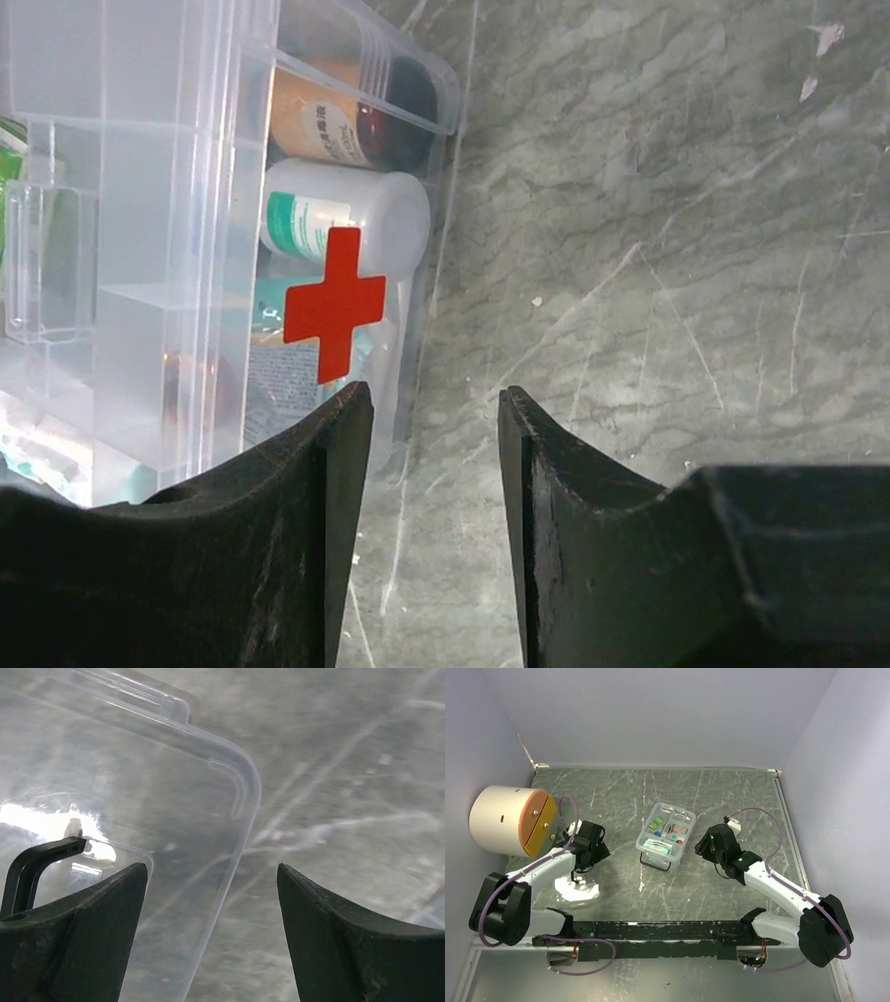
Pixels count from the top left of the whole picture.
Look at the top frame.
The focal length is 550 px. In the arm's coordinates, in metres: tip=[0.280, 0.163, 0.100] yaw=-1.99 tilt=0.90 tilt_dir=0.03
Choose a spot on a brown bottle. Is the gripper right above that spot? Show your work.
Brown bottle: pixel (355, 126)
Going straight down, the gripper lands at: (553, 352)
Offset right in the image ≈ -0.065 m
Offset up in the image ≈ 0.089 m
Image right, in the arm's axes = (cos(yaw), sin(yaw)) = (cos(-1.99), sin(-1.99)) = (-0.407, -0.913)
Image up, in the arm's axes = (-sin(yaw), cos(yaw)) = (0.913, -0.407)
Move = offset right × image right + offset up × image up = -0.065 × (-0.407, -0.913) + 0.089 × (0.913, -0.407) = (0.108, 0.023) m
New position = tip + move = (0.280, 0.163) + (0.108, 0.023) = (0.388, 0.186) m
Length of the move = √(0.108² + 0.023²) = 0.110 m
Lined up (within 0.02 m)? 0.110 ≥ 0.02, so no
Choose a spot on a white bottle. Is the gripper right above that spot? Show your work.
White bottle: pixel (355, 223)
Going straight down, the gripper lands at: (553, 352)
Offset right in the image ≈ -0.063 m
Offset up in the image ≈ 0.052 m
Image right, in the arm's axes = (cos(yaw), sin(yaw)) = (cos(-1.99), sin(-1.99)) = (-0.407, -0.913)
Image up, in the arm's axes = (-sin(yaw), cos(yaw)) = (0.913, -0.407)
Move = offset right × image right + offset up × image up = -0.063 × (-0.407, -0.913) + 0.052 × (0.913, -0.407) = (0.073, 0.036) m
New position = tip + move = (0.280, 0.163) + (0.073, 0.036) = (0.353, 0.199) m
Length of the move = √(0.073² + 0.036²) = 0.081 m
Lined up (within 0.02 m)? 0.081 ≥ 0.02, so no
